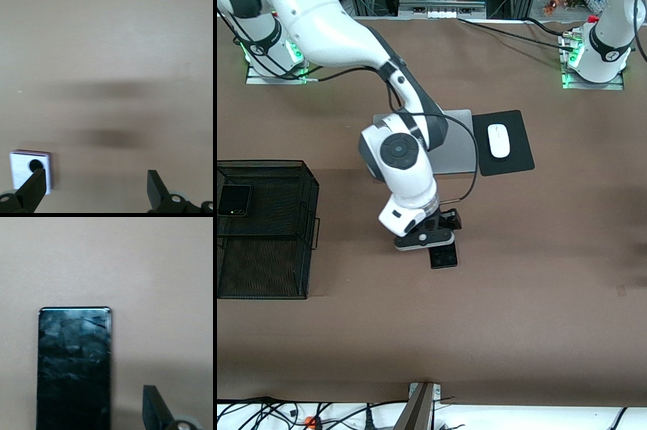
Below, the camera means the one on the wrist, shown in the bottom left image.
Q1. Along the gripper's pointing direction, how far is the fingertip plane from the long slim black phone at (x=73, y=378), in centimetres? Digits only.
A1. 6.9

